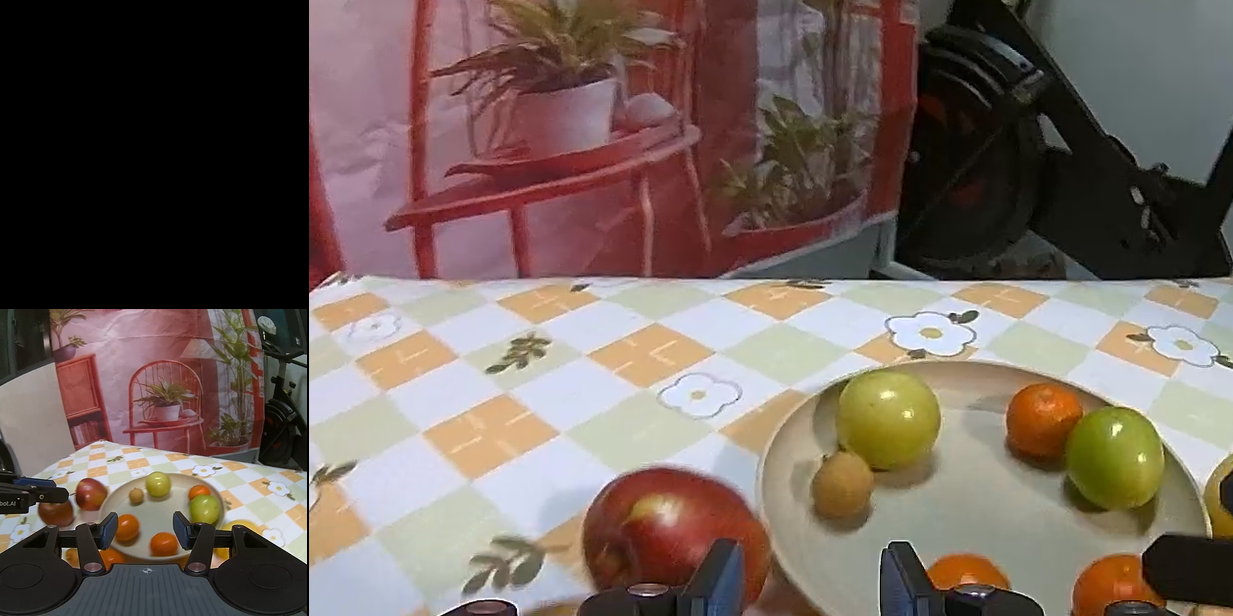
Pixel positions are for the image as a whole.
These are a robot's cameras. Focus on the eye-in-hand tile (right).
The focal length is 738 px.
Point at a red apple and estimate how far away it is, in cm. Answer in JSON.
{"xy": [666, 527], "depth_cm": 23.7}
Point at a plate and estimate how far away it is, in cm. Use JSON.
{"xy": [1029, 527], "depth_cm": 31.5}
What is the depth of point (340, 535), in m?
0.29
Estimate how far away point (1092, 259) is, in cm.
134.5
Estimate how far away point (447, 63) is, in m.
0.68
